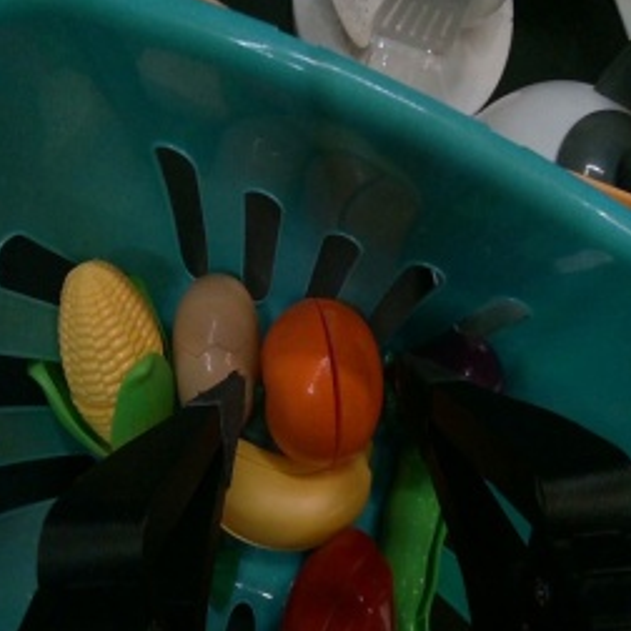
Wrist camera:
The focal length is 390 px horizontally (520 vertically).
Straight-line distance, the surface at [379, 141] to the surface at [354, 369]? About 7.7 centimeters.
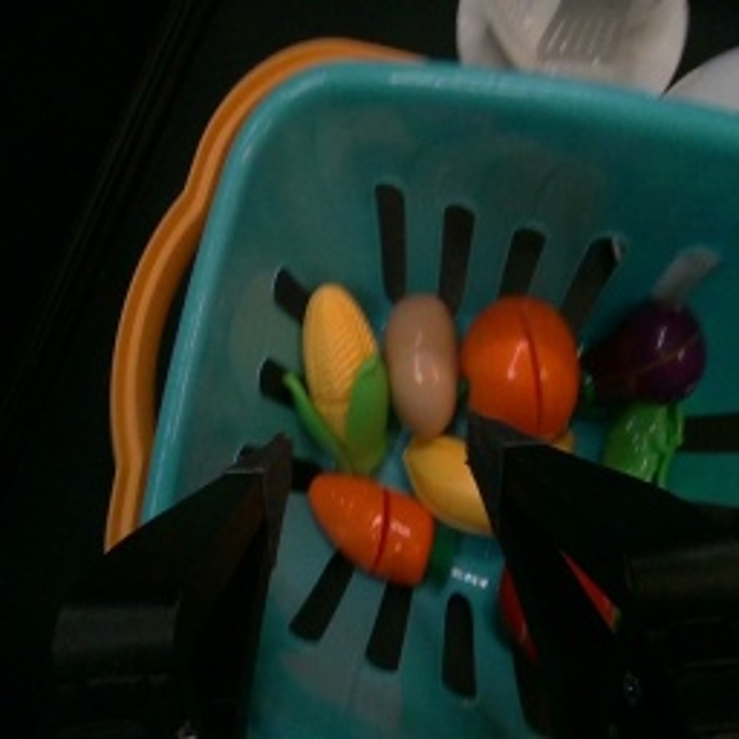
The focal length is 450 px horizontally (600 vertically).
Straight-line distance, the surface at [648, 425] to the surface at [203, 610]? About 21.3 centimeters.
